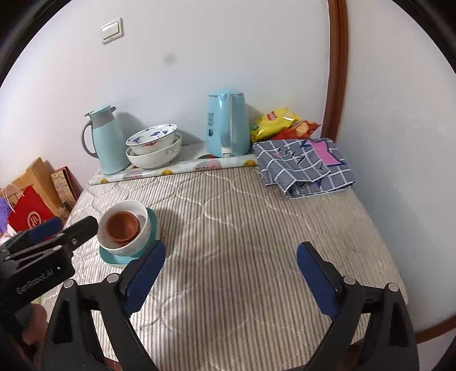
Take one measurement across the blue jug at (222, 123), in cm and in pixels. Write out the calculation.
Actual span ≈ 12.2 cm
Edge pixels: (207, 123), (248, 123)
Apparent span = 248 - 207 = 41 px
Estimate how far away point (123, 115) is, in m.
0.525
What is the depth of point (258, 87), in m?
0.534
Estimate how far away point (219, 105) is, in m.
0.404
